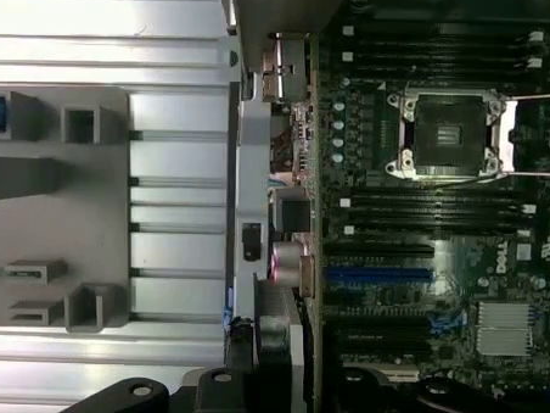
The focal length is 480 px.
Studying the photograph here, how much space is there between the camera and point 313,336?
0.120 m

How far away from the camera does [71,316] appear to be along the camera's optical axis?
0.373 meters

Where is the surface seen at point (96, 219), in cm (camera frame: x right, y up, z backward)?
(-15.3, -1.1, -40.6)

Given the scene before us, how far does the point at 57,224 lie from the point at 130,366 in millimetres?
139

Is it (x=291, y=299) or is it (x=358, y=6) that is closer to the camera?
(x=291, y=299)

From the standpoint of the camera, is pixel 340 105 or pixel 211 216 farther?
pixel 211 216

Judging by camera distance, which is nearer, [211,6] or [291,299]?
[291,299]

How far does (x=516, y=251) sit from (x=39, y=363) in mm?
422

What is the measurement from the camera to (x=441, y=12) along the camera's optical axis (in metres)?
0.366

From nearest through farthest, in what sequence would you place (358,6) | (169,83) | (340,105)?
(358,6) → (340,105) → (169,83)

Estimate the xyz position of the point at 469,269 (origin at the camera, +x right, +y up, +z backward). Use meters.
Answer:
(0.160, -0.052, -0.402)

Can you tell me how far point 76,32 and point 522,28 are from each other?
36.7cm

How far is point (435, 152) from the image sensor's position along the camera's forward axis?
15.40 inches

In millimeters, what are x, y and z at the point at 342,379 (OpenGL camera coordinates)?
(15, -39, -109)

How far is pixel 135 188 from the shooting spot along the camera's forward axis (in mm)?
411

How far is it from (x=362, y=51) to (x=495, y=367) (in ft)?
0.937

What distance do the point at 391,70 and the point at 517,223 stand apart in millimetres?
163

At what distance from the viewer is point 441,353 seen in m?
0.408

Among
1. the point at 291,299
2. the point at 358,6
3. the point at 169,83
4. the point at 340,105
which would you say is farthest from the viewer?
the point at 169,83

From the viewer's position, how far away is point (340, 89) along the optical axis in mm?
386

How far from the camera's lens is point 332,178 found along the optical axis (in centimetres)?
39.3

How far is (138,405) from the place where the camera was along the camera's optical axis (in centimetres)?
9.4

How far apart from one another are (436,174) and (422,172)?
0.037 feet
